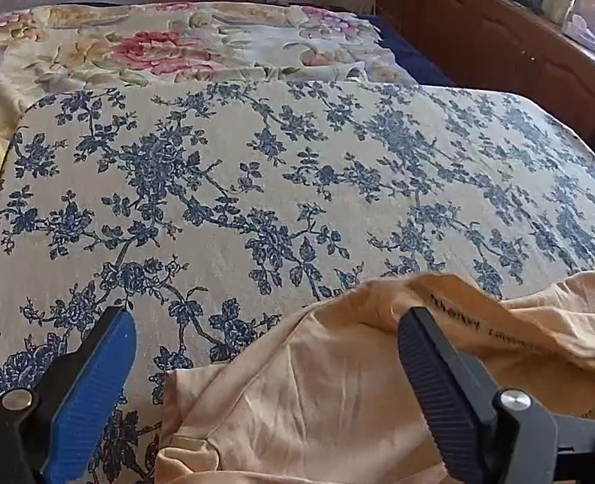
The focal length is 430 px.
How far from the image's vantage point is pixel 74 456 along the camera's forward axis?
6.8cm

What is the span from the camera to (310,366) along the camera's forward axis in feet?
0.63

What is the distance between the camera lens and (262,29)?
3.847 ft

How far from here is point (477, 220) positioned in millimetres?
326

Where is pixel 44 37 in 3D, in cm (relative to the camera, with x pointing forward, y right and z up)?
(90.6, -67.7, 54.4)

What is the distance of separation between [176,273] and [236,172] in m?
0.10

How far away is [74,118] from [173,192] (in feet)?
0.42

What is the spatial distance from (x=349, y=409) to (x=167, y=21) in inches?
47.29

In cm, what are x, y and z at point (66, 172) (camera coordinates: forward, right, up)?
(27.1, -16.4, 4.7)

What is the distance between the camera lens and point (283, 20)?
4.056 feet

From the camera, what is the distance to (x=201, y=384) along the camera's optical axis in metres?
0.18

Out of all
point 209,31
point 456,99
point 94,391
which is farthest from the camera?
point 209,31

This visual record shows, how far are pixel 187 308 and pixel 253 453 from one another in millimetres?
95

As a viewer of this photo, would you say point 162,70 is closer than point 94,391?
No

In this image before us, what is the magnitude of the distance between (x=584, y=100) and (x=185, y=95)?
1.40m

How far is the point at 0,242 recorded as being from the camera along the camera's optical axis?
0.719ft

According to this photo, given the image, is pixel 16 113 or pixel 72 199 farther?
pixel 16 113

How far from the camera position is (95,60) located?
88.5 centimetres

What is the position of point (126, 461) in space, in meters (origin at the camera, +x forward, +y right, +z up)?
(0.163, -0.074, -0.100)

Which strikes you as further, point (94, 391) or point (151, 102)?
point (151, 102)

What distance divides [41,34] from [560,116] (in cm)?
169.0

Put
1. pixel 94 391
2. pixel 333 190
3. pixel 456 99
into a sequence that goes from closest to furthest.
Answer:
pixel 94 391, pixel 333 190, pixel 456 99

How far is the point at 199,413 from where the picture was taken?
0.16 metres
